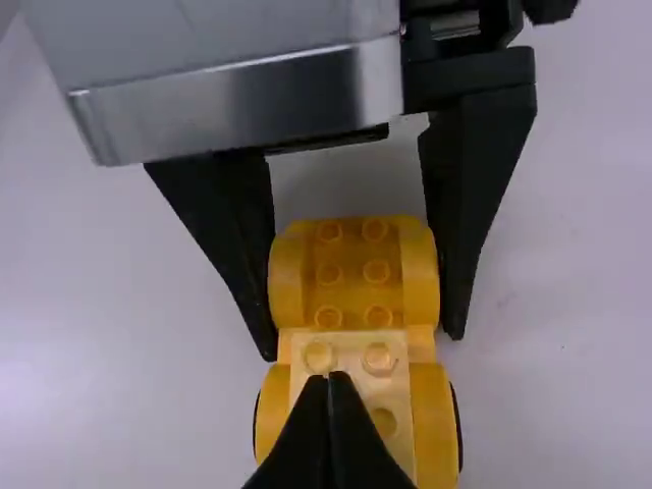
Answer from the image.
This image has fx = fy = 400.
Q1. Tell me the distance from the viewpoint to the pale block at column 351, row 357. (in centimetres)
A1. 10.7

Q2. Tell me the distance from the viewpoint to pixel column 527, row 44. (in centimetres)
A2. 19.8

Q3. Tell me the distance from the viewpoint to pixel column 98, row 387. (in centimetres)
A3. 15.5

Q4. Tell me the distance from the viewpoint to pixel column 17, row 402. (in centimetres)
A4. 15.7

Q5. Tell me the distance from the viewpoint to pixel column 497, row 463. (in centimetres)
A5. 12.5

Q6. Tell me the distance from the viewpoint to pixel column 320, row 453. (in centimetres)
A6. 6.1

